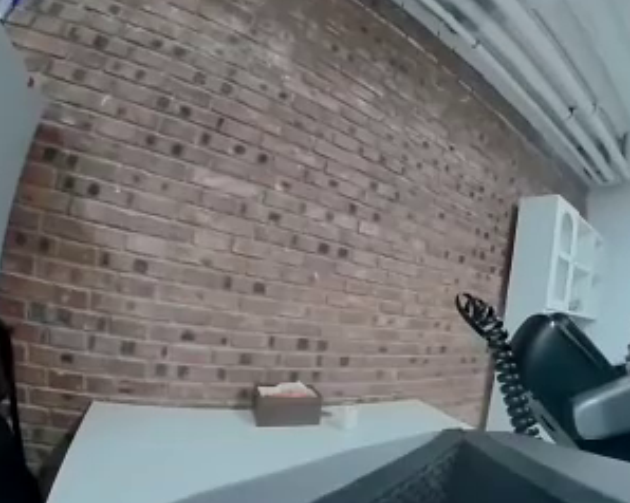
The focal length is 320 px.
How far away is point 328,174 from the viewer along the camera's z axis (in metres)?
1.228

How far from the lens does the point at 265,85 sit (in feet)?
3.729

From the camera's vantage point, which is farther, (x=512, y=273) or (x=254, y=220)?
(x=512, y=273)

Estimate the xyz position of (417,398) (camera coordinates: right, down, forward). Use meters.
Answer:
(0.439, 0.700, 1.372)

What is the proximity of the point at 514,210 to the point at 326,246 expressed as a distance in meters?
1.258

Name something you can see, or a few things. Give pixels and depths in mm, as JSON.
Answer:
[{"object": "table", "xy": [204, 457], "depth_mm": 737}, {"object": "telephone", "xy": [554, 366], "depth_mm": 144}]

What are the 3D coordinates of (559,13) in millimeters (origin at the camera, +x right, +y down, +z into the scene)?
(1202, -1426, 1218)

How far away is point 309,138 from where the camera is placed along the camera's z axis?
120.3 centimetres

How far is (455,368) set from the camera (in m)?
1.470

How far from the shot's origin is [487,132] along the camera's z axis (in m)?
1.585

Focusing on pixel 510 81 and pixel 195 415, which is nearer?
pixel 195 415

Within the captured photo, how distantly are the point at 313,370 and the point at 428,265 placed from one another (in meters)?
0.686

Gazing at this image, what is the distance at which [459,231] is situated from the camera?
1.491 m

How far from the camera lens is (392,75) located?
133.8 centimetres

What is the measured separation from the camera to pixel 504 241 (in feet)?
5.371

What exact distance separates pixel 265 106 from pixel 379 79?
526 mm

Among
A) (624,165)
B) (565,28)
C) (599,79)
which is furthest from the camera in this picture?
(624,165)

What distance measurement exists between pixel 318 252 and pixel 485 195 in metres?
1.017
